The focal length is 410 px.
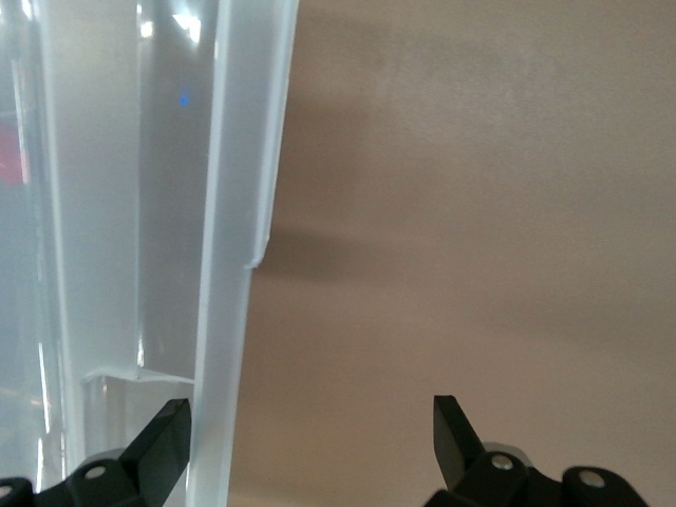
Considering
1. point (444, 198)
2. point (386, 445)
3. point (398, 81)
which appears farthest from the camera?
point (386, 445)

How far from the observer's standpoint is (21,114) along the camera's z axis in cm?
25.9

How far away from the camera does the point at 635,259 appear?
11.45 inches

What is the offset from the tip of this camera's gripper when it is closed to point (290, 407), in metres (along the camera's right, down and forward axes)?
(-0.032, 0.072, 0.189)

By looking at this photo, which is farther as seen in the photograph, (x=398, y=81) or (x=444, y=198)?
(x=444, y=198)

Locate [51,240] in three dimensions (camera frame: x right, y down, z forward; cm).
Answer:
(-20.6, -1.1, 28.8)

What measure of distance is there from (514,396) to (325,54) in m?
0.299

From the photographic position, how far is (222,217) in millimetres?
179

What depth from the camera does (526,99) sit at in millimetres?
258

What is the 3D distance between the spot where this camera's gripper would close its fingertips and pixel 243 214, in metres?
0.086

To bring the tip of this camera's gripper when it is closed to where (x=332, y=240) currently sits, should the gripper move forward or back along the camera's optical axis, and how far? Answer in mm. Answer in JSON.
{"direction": "forward", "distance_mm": 133}

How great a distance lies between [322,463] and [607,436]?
24.9 centimetres

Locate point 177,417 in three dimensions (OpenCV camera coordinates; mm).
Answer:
(-55, 55, 137)

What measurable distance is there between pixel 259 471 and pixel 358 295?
207 mm

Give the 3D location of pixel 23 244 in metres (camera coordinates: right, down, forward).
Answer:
(-0.227, -0.008, 0.290)

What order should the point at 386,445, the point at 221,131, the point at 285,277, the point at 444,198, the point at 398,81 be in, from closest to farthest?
the point at 221,131 < the point at 398,81 < the point at 444,198 < the point at 285,277 < the point at 386,445

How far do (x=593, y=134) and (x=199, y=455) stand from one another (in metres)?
0.295

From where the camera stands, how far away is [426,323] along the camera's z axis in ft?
1.041

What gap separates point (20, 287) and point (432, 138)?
1.031 ft

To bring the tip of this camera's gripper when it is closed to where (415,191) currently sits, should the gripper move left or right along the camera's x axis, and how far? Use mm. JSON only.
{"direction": "right", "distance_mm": 62}

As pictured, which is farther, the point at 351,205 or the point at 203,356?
the point at 351,205

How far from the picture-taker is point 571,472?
0.098m

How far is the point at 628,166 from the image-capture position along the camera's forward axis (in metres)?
0.269

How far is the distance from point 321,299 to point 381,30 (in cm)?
18.8

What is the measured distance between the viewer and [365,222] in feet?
0.956

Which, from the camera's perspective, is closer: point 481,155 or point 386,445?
point 481,155

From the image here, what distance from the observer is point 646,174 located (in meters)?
0.270
